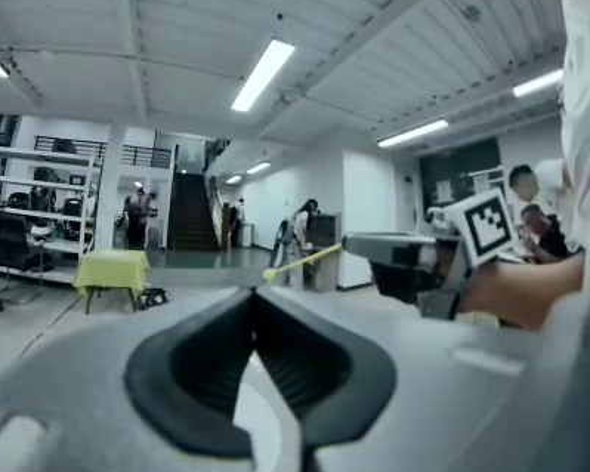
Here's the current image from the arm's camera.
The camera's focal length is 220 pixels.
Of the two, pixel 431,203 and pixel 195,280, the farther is pixel 431,203.
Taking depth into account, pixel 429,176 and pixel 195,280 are 5.48 m apart.
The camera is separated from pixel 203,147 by 5.55 m.
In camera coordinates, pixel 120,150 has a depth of 2.62 m.
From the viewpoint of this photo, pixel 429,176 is 5.05 m away.
